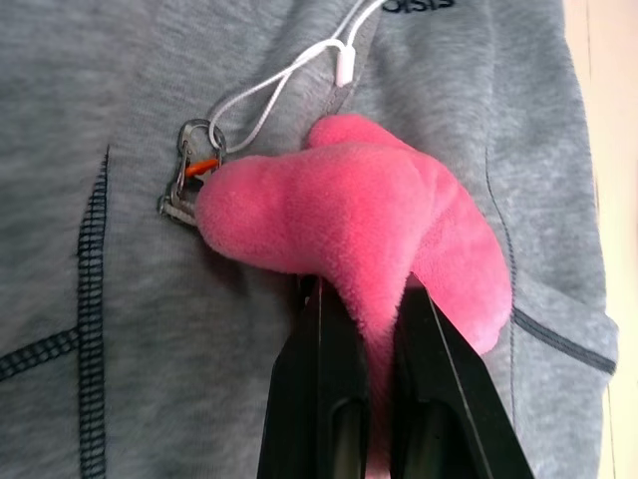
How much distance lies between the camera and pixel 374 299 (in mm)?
67

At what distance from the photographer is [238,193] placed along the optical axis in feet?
0.273

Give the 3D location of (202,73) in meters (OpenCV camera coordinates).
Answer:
(-0.032, -0.048, 0.112)

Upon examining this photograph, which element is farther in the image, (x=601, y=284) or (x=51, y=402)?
(x=601, y=284)

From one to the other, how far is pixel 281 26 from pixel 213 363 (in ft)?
0.338

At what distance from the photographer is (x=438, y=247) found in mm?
90

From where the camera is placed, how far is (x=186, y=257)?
10.3 cm

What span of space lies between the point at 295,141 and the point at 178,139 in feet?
0.112

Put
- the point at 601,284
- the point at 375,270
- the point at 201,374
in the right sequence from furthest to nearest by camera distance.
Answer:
the point at 601,284
the point at 201,374
the point at 375,270

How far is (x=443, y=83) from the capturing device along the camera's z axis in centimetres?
13.7

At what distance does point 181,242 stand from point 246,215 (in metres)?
0.030

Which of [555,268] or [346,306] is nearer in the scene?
[346,306]

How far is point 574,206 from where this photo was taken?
0.147m

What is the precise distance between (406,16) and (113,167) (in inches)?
4.77

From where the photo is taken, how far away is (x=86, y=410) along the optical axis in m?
0.087

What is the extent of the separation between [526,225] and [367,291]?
107 millimetres

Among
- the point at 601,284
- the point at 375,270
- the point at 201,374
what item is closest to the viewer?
the point at 375,270

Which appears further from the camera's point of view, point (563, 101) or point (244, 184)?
point (563, 101)

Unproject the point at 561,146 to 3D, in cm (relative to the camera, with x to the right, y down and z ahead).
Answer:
(9.6, -3.6, 15.1)

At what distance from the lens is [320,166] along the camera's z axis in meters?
0.077

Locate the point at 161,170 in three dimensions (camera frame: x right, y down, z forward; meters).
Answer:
(-0.040, -0.018, 0.104)

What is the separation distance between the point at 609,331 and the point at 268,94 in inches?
5.65

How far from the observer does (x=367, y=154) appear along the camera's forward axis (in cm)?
7.7
